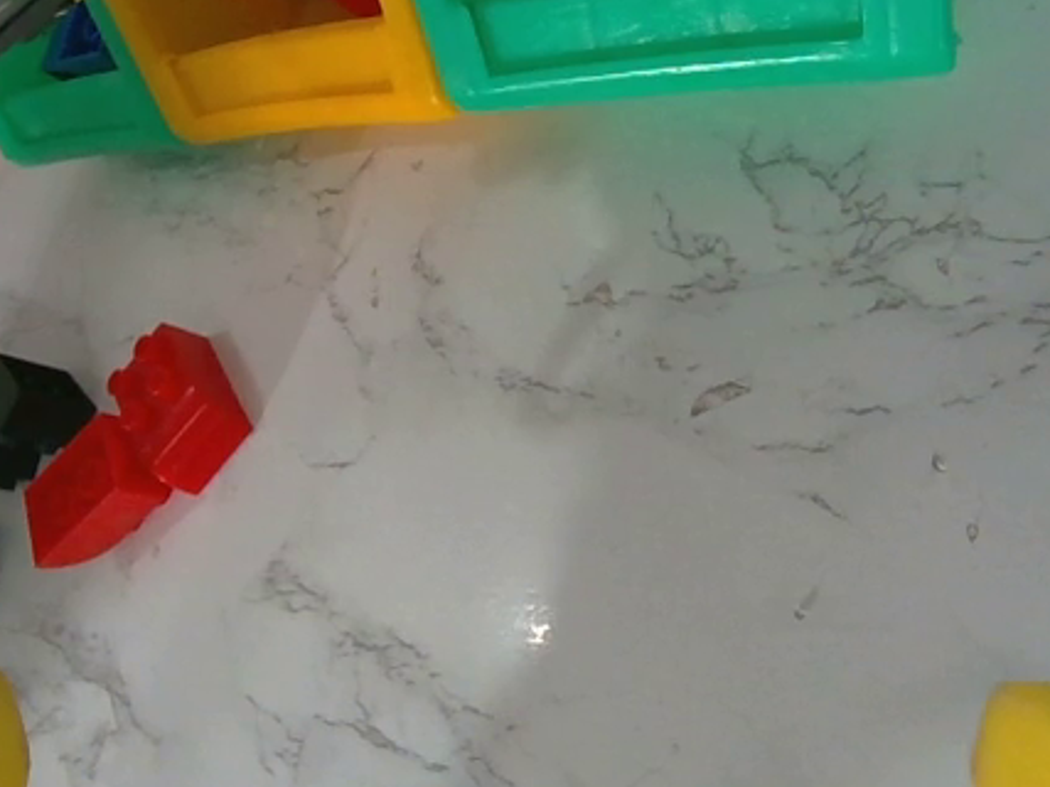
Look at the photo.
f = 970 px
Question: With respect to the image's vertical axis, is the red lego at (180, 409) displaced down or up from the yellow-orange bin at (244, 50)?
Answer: down

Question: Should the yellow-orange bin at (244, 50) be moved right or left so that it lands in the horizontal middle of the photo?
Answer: right

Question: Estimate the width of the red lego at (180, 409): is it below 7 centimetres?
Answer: yes

